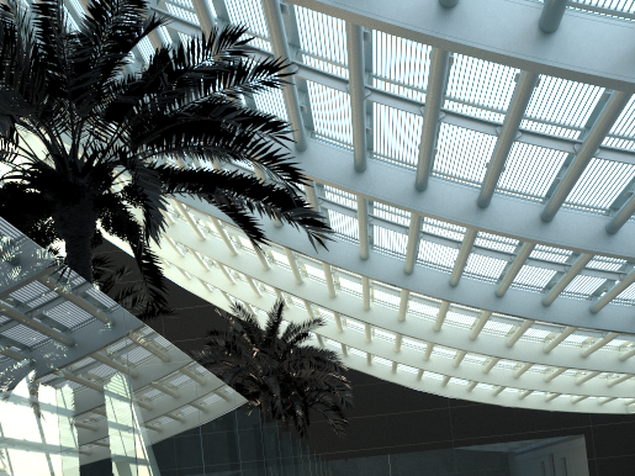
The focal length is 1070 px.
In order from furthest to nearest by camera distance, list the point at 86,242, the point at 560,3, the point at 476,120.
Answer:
the point at 476,120
the point at 86,242
the point at 560,3

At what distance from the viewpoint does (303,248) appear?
892 inches

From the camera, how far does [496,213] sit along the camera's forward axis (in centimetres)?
1638

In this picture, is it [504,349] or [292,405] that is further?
[292,405]

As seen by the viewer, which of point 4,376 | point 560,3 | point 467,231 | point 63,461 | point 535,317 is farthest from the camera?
point 535,317

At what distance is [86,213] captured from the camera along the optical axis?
35.6 ft

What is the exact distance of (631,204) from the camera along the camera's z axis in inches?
581

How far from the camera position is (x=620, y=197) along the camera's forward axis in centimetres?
1582

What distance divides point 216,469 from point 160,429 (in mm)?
2699

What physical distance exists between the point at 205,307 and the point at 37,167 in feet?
102

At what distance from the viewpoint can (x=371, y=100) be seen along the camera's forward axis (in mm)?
13800

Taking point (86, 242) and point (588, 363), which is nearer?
point (86, 242)

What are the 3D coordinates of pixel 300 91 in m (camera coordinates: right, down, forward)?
(-0.25, -1.97, 15.43)

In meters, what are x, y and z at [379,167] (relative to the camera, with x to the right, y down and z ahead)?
(0.92, -1.03, 16.65)

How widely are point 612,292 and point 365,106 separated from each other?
7.44 m

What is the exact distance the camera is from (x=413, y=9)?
10.6 metres

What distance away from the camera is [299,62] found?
13892mm

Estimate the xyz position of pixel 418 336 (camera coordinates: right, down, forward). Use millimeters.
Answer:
(2643, 2563, 28214)

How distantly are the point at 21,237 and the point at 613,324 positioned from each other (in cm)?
1839

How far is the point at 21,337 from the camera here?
495 centimetres

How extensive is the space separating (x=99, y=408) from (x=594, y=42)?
6348mm

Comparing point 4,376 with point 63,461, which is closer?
point 4,376

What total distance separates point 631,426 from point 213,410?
3195cm
